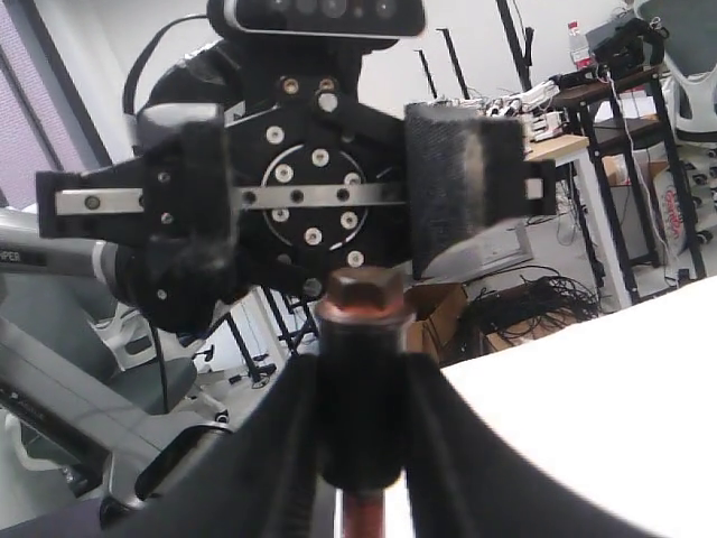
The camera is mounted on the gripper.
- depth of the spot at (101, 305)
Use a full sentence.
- From the lens, the spot at (101, 305) is about 227.0 centimetres away.
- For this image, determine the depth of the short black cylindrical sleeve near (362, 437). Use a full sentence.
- The z-distance from the camera to the short black cylindrical sleeve near (362, 437) is 10.9 centimetres.
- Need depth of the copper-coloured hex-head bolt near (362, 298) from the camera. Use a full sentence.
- The copper-coloured hex-head bolt near (362, 298) appears at a camera distance of 11.1 centimetres.
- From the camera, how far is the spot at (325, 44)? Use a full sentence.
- The spot at (325, 44) lies at roughly 20.8 centimetres from the camera.
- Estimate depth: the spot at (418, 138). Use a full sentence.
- Seen from the camera, the spot at (418, 138) lies at a depth of 16.5 centimetres.
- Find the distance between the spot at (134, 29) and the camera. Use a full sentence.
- In camera coordinates, the spot at (134, 29) has a depth of 494.5 centimetres.
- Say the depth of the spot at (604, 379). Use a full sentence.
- The z-distance from the camera to the spot at (604, 379) is 56.0 centimetres.
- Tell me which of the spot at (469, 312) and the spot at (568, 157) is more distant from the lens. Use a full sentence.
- Between the spot at (469, 312) and the spot at (568, 157), the one lying at greater depth is the spot at (469, 312).
